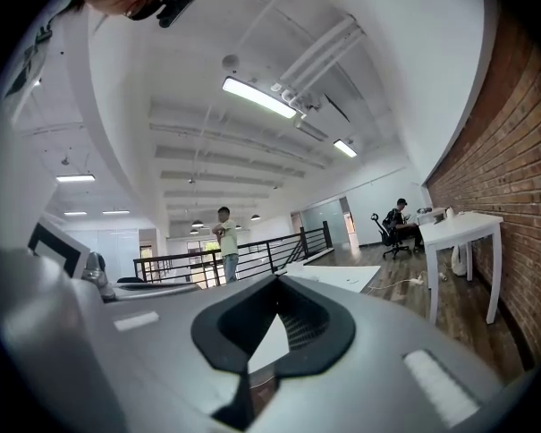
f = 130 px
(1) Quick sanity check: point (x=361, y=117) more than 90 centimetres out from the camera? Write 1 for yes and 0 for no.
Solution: 1
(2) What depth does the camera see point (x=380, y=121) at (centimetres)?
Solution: about 226.4 centimetres
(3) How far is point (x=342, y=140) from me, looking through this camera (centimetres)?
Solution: about 259.2 centimetres
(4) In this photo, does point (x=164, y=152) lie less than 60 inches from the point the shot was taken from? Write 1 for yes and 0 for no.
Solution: 0
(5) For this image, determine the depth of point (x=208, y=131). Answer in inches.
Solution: about 92.5 inches
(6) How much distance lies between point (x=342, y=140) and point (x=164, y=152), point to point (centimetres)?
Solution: about 435.4 centimetres
